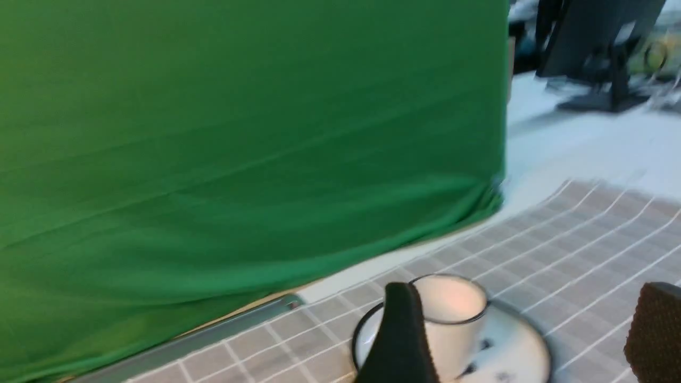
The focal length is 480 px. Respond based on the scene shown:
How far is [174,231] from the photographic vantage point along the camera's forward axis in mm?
500

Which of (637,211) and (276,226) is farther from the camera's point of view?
(637,211)

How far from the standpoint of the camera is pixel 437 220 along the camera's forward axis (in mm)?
713

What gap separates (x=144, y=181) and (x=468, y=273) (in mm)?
397

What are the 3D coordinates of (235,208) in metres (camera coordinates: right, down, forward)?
(-0.117, 0.012, 0.530)

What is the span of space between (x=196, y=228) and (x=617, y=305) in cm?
47.2

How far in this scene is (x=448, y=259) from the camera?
2.116 feet

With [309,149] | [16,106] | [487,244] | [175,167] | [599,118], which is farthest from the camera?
[599,118]

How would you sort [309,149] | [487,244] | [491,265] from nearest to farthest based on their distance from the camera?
[309,149], [491,265], [487,244]

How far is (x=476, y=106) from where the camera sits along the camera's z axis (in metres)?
0.686

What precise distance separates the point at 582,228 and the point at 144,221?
588mm

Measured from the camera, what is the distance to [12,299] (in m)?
0.435

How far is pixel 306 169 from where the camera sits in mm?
564

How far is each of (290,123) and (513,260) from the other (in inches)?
13.53

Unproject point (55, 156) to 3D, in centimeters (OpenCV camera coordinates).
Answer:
(-25.3, -3.7, 42.6)

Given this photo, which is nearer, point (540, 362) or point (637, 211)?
point (540, 362)

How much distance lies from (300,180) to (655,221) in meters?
0.527

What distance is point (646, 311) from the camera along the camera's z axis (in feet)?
0.362

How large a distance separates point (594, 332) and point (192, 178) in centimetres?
44.6

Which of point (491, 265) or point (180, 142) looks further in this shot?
point (491, 265)

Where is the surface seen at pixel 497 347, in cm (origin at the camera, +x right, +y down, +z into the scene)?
(15.4, 15.0, 48.1)

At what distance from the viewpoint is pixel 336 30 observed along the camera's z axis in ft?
1.741

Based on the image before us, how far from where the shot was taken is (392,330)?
94 millimetres
